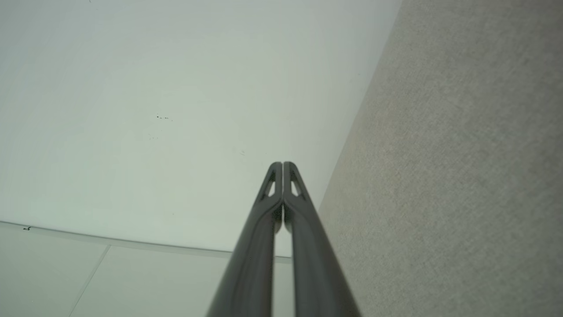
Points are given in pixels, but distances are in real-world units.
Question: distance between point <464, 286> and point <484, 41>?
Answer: 18.0 centimeters

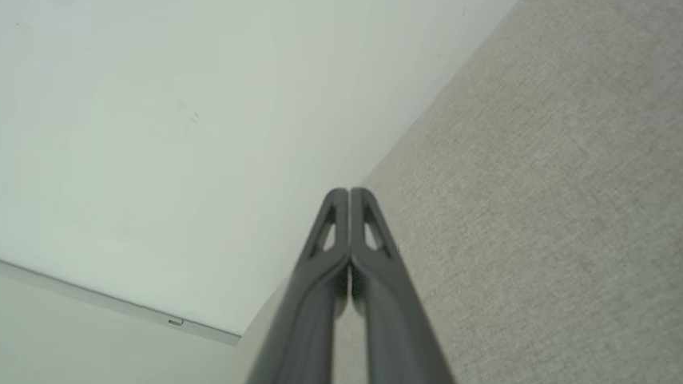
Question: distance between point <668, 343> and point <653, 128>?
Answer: 9.8 centimeters

